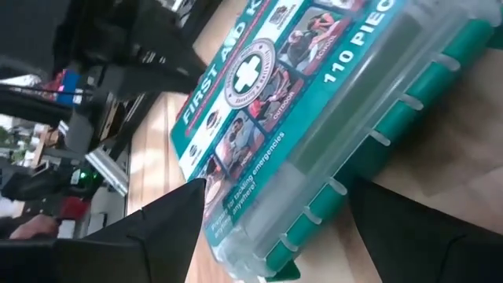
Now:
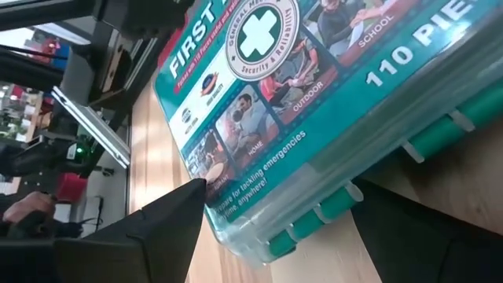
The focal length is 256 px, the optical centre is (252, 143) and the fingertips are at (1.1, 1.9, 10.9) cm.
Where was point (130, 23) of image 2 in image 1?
[123, 93]
